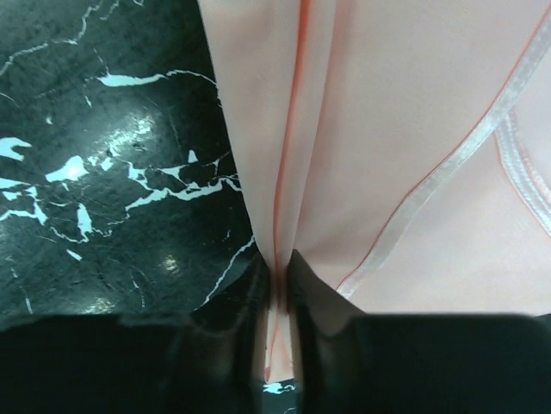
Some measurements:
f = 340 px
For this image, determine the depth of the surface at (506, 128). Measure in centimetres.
14 centimetres
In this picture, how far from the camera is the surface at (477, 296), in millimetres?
189 millimetres
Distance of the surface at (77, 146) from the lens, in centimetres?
11 centimetres
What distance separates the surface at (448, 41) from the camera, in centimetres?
12 centimetres
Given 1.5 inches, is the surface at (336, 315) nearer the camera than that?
nope
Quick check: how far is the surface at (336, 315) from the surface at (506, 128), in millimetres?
116 millimetres
